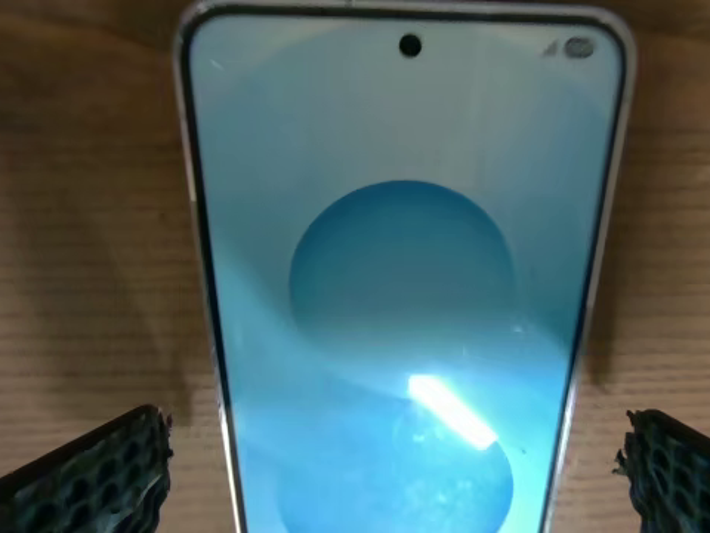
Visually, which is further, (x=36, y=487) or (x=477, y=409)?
(x=477, y=409)

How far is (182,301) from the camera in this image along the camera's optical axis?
95mm

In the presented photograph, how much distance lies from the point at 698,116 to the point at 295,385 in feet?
0.295

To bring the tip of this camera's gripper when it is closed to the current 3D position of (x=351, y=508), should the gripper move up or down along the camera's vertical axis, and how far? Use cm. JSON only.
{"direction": "down", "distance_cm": 1.8}

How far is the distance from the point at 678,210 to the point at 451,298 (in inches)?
1.92

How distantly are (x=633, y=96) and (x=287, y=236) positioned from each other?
2.58 inches

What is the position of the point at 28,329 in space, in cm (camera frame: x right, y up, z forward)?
(-6.2, -1.2, 9.7)

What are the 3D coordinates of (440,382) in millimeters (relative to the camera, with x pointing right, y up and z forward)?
(17, -22, 92)

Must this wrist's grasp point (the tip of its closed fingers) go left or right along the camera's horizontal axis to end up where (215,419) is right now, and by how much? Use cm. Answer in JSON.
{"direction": "left", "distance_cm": 3.7}

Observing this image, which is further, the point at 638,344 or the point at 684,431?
the point at 638,344

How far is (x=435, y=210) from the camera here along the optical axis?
80 mm

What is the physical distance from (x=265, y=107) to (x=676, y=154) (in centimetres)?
7.4

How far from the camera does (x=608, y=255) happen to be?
9.2 cm

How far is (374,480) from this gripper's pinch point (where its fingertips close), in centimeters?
1.3

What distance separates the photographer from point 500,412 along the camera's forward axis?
0.095 m

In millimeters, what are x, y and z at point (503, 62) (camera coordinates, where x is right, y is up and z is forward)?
(23, 31, 72)

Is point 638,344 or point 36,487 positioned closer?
point 36,487

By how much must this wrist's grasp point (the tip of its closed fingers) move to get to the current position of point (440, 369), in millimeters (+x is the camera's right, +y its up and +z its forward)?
(9, 14, -4)

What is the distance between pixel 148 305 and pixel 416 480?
65 millimetres

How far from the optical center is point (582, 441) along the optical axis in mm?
109

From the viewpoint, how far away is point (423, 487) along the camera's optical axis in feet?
0.332

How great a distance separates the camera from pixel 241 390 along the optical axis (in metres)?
0.094

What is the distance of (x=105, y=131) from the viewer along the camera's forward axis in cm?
8.4

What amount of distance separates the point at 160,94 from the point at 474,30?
0.051 m

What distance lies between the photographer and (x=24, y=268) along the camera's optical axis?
0.093 meters
